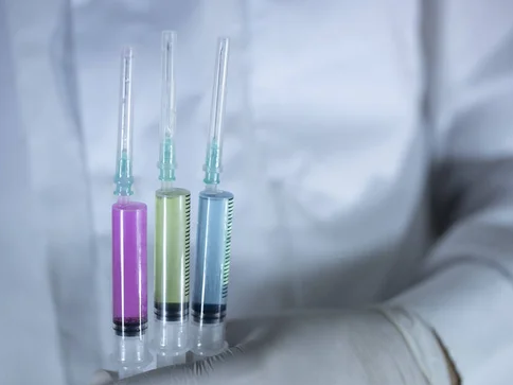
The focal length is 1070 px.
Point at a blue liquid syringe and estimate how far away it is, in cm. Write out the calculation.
Position in the image: (213, 232)
Endpoints: (207, 356), (223, 38)
Size in the image = √((223 − 207)² + (356 − 38)²) = 318 px
Actual size ≈ 12.3 cm
Depth = focal length × actual size ÷ size in the image = 1070 × 12.3 ÷ 318 = 41.4 cm
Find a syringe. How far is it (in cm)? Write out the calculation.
Position in the image: (172, 231)
Endpoints: (165, 31), (172, 362)
Size in the image = √((172 − 165)² + (362 − 31)²) = 331 px
Actual size ≈ 12.6 cm
Depth = focal length × actual size ÷ size in the image = 1070 × 12.6 ÷ 331 = 40.7 cm
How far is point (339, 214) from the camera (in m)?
0.470
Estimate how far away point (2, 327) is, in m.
0.433
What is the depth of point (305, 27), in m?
0.449
